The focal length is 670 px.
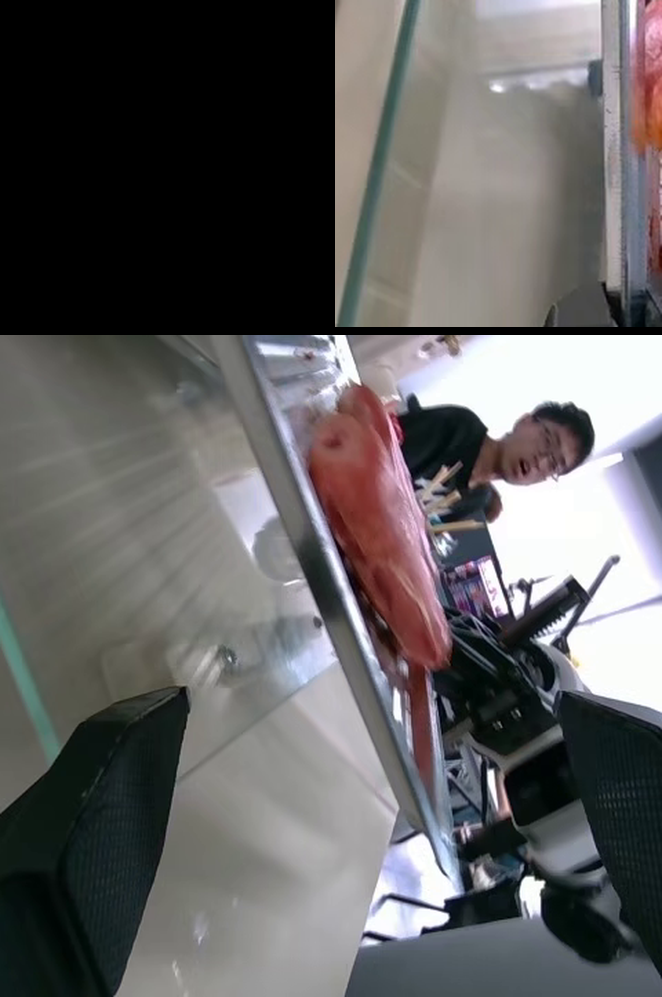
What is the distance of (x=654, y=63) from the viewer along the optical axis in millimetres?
96

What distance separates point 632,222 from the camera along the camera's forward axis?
8.4 centimetres

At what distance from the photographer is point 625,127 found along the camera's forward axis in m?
0.09

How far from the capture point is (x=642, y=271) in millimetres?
85

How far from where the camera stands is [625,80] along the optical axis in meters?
0.09
